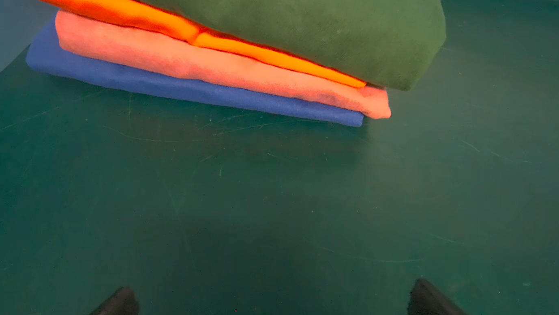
Question for the scene: gripper goes 30 centimetres ahead in its facing direction — is the pink t-shirt seen at (202,60) still beyond it?
Answer:
No.
how much left or right till im lined up with the orange t-shirt seen at (122,5)
Roughly is fine. Say it as you would aloud.
Answer:
Left by eight centimetres.
Relative to the gripper, how far over to the left or right is the blue t-shirt seen at (182,87)? Roughly is fine. Say it as you would aloud.
Answer:
Left by six centimetres.
In the wrist camera image, what side-to-side and up-down translation aligns the tool tip with the pink t-shirt seen at (202,60)? Roughly is fine. Say it as you would aloud.
Answer:
Left by four centimetres, then up by four centimetres.
In the gripper frame, what's the up/down move from the current aim to the orange t-shirt seen at (122,5)? Roughly is fine. Say it as you would aloud.
Answer:
Up by seven centimetres.
Am I supposed to move up or down in my camera frame to point at the blue t-shirt seen at (182,87)?
Answer:
Up.
how much further does the gripper need to advance to be level with the orange t-shirt seen at (122,5)
Roughly is fine. Say it as you would aloud.
Answer:
Eleven centimetres.
